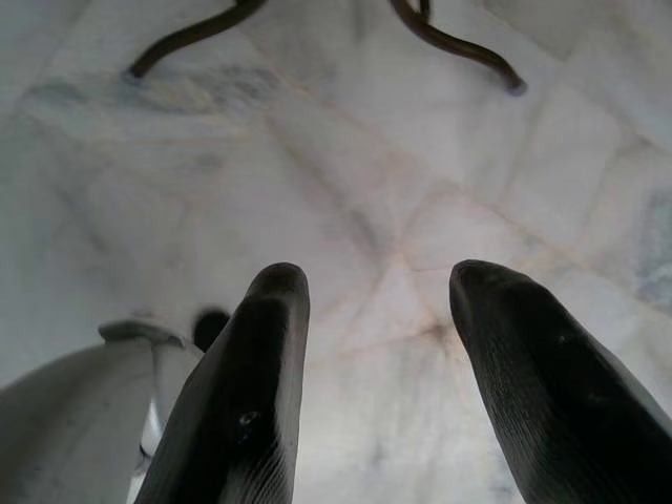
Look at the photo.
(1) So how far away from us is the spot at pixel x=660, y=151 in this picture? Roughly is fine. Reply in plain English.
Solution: The distance between the lens and the spot at pixel x=660, y=151 is 0.83 m.
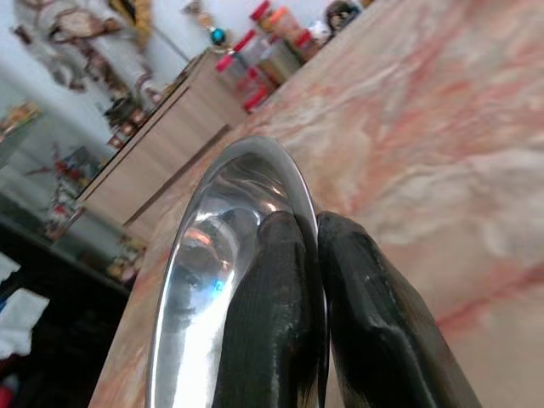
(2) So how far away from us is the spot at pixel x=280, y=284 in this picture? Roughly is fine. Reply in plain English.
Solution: The distance between the lens and the spot at pixel x=280, y=284 is 0.06 m.
